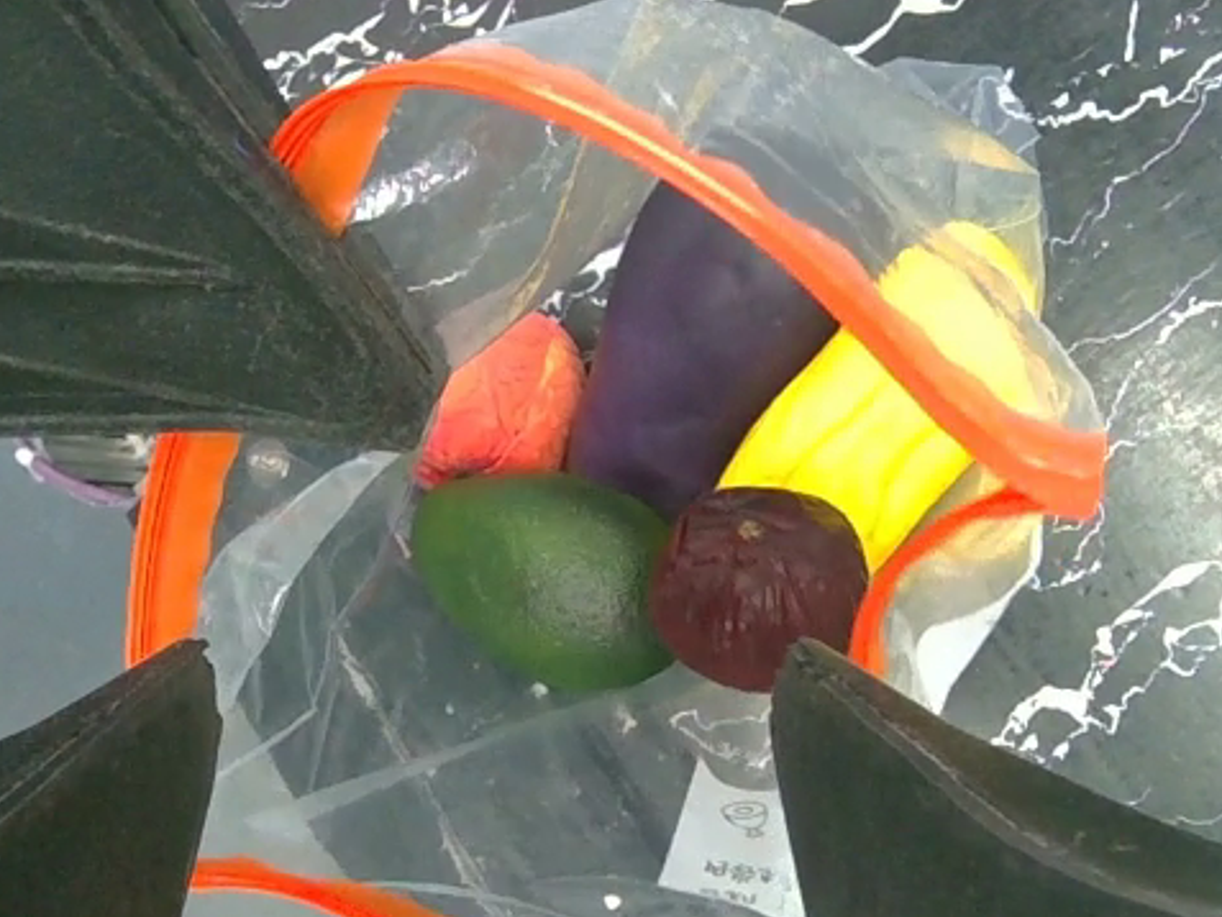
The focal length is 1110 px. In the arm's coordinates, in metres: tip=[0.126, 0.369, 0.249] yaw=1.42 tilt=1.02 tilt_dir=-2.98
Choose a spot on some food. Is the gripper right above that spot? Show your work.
Food: pixel (546, 577)
Going straight down, the gripper lands at: (741, 628)
Error right in the image ≈ -0.056 m
Error up in the image ≈ 0.014 m
Image right, in the arm's axes = (cos(yaw), sin(yaw)) = (cos(1.42), sin(1.42)) = (0.150, 0.989)
Image up, in the arm's axes = (-sin(yaw), cos(yaw)) = (-0.989, 0.150)
Move = error right × image right + error up × image up = -0.056 × (0.150, 0.989) + 0.014 × (-0.989, 0.150) = (-0.022, -0.053) m
Target = tip + move = (0.126, 0.369) + (-0.022, -0.053) = (0.104, 0.316) m
Distance to move = √((-0.022)² + (-0.053)²) = 0.057 m
Lined up (within 0.02 m)? 0.057 ≥ 0.02, so no
